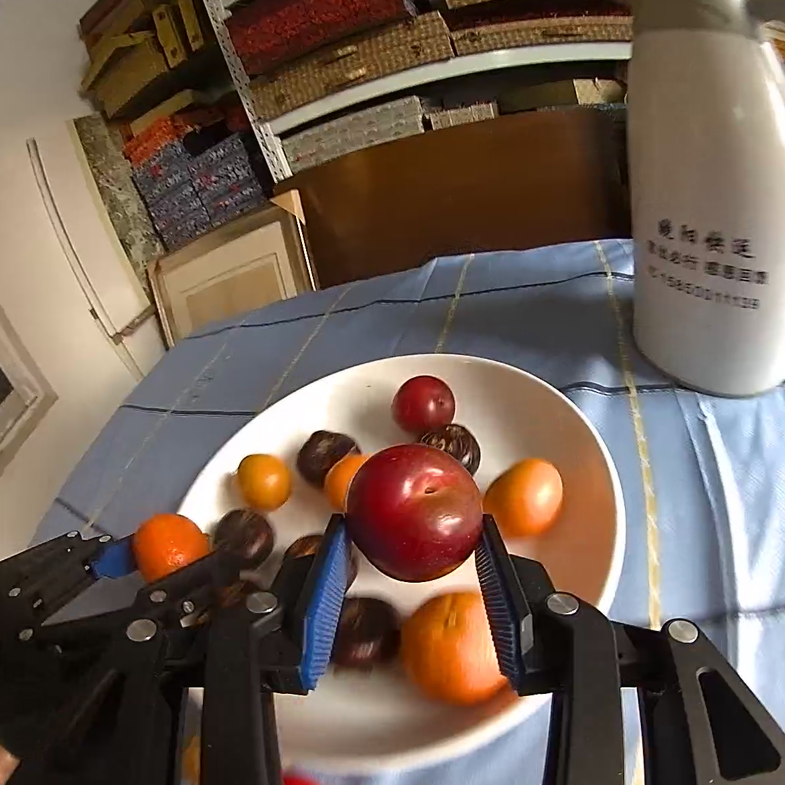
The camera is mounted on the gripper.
Q: If a crop mistakenly cut the orange at 169,545 out of the photo, which half was removed, right or left?
A: Left
Q: From the viewpoint of someone standing in front of the camera but facing away from the lens, on which side, right or left, does the orange at 169,545 sit relative to the red plum at 415,512?
A: Left
